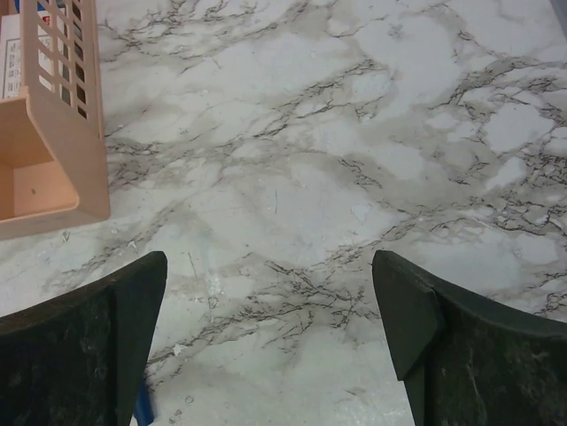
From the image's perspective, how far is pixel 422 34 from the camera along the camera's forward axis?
12.32 inches

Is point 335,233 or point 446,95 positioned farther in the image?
point 446,95

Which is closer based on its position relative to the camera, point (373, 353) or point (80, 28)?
point (373, 353)

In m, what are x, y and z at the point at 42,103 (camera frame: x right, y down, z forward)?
(-0.159, -0.073, 0.226)

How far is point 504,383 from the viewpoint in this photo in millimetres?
64

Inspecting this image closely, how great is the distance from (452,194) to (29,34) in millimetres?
328

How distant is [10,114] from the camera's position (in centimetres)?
22.7

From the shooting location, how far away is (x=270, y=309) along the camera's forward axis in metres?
0.268

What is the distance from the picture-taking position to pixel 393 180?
0.286m

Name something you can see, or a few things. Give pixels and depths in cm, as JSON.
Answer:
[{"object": "orange organiser", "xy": [44, 186], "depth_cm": 29.5}]

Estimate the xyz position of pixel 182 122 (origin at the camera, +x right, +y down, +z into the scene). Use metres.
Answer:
(-0.090, -0.081, 0.304)

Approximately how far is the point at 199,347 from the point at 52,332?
0.673 feet

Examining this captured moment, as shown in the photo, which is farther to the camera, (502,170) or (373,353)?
(502,170)

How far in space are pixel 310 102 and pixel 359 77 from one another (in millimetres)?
49

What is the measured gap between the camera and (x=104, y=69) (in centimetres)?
31.9

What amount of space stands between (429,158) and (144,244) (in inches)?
9.61

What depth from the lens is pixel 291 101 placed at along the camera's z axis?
0.304m

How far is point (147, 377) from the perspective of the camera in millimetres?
261
